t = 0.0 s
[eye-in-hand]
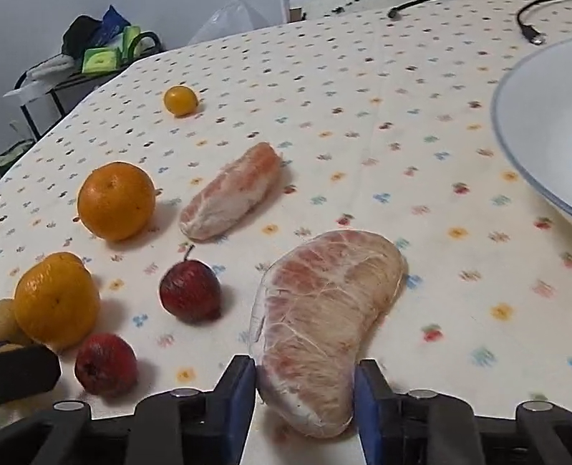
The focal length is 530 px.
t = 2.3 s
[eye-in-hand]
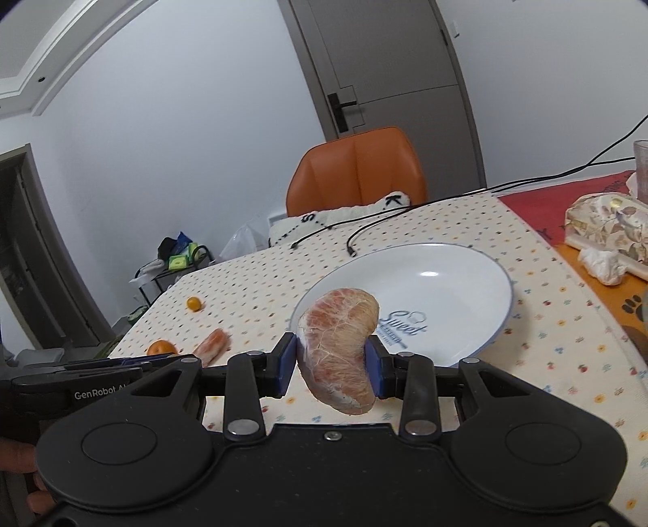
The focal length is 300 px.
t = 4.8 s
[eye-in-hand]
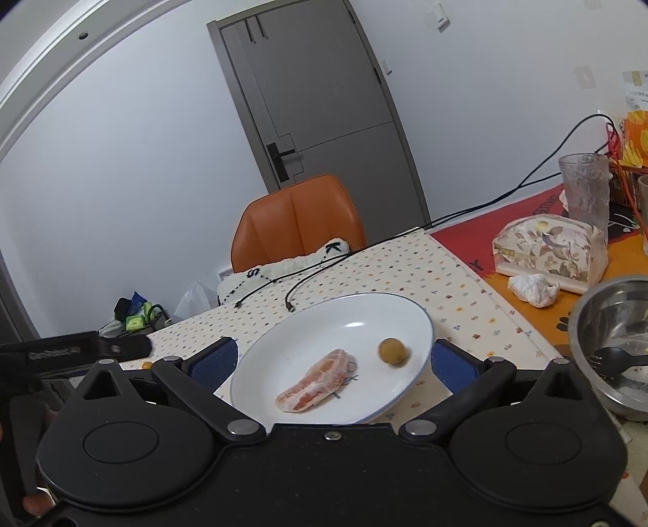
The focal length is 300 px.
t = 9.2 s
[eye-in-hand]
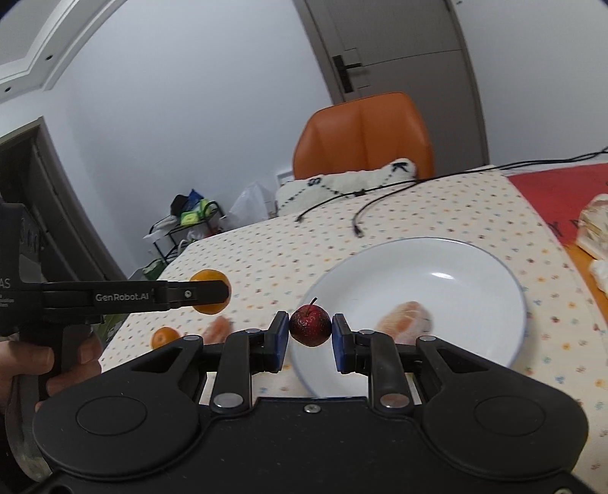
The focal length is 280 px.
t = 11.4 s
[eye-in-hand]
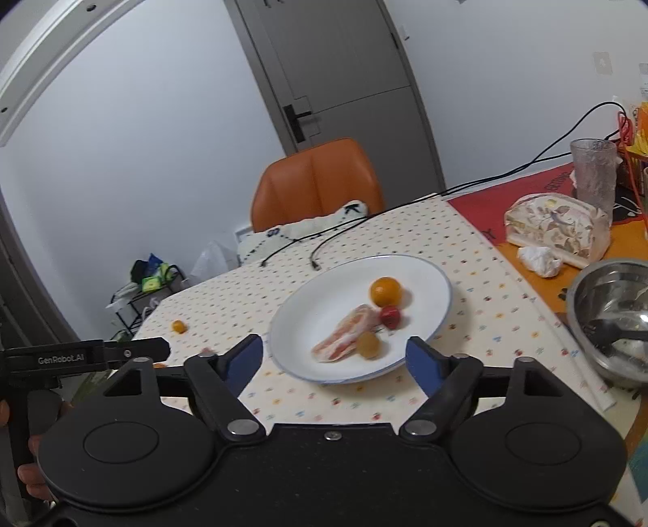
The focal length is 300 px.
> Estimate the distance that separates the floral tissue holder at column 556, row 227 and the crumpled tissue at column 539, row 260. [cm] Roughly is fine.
5 cm
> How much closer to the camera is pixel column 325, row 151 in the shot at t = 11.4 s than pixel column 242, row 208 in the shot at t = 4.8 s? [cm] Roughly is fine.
77 cm
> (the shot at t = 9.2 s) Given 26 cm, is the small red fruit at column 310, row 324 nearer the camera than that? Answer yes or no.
yes
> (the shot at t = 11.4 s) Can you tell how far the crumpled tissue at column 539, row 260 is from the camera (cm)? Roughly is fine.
30 cm
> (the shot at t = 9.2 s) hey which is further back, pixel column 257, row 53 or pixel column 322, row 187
pixel column 257, row 53
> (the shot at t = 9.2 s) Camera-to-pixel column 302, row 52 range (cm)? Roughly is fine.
135 cm
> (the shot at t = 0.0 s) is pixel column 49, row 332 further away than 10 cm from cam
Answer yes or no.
yes
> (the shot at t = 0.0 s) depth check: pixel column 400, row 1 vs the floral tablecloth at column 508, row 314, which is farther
pixel column 400, row 1
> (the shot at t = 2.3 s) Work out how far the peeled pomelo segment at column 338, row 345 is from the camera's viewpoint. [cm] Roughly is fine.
13 cm
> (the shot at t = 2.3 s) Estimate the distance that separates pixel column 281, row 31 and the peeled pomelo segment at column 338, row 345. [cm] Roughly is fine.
188 cm
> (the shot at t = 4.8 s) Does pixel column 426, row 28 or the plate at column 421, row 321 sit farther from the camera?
pixel column 426, row 28
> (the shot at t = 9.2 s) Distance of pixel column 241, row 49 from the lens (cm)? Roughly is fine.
137 cm
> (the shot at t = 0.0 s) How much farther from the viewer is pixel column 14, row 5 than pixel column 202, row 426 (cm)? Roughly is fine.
182 cm
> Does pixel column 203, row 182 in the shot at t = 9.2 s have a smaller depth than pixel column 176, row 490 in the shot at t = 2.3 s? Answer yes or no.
no
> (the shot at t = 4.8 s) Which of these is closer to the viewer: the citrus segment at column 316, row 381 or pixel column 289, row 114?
the citrus segment at column 316, row 381
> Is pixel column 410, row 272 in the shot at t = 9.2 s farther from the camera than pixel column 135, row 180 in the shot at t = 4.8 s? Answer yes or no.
no
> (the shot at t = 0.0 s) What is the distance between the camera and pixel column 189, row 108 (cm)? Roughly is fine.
40 cm
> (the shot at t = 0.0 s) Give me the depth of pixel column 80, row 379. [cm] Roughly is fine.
19 cm
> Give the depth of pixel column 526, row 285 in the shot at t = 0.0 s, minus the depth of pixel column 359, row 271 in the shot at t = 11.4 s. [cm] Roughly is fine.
-22 cm
